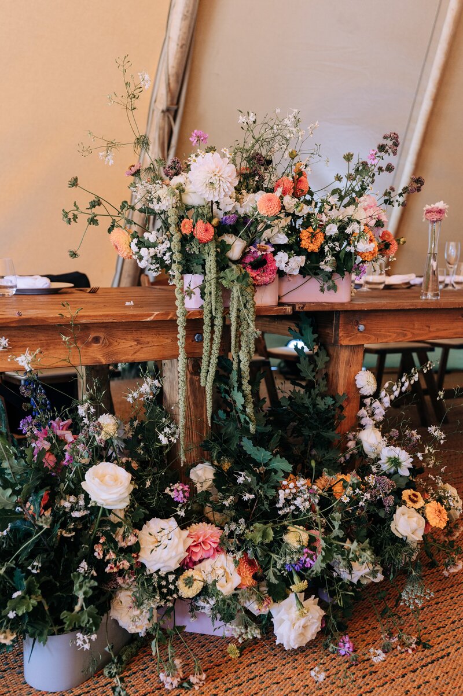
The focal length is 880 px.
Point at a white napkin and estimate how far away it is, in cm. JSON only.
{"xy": [28, 281], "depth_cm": 267.9}
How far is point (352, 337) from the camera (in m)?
2.334
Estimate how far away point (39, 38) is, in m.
3.274
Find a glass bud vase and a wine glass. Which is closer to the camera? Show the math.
Glass bud vase: pixel (432, 265), depth ~ 256.1 cm
Wine glass: pixel (452, 260), depth ~ 317.5 cm
Depths: 256.1 < 317.5
Answer: glass bud vase
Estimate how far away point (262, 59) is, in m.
3.648
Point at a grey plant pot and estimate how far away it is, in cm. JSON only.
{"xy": [69, 658], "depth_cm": 189.3}
